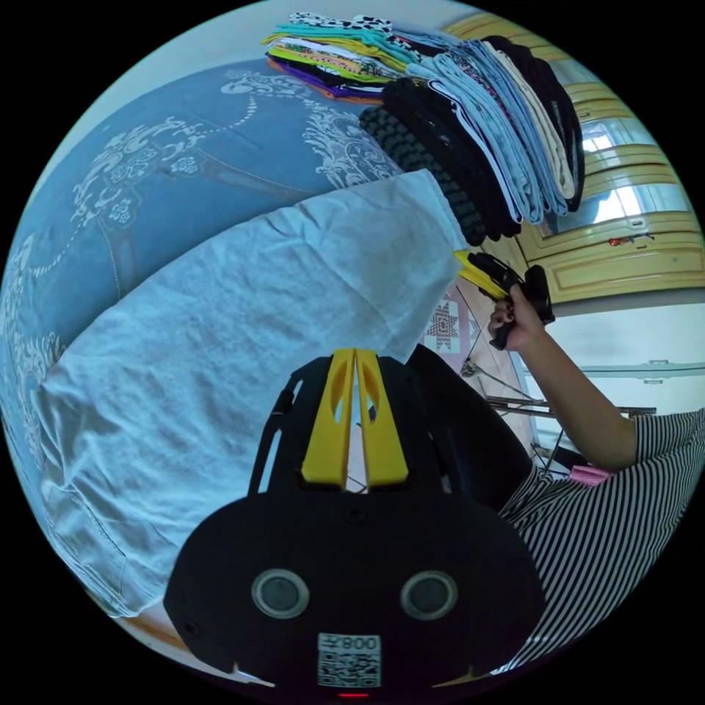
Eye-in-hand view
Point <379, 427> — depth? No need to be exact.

Approx. 3 inches

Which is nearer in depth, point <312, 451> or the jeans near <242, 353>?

Point <312, 451>

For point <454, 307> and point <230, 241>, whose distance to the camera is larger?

Point <454, 307>

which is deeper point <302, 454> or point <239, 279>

Point <239, 279>

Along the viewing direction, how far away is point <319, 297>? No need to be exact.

Approx. 9 inches

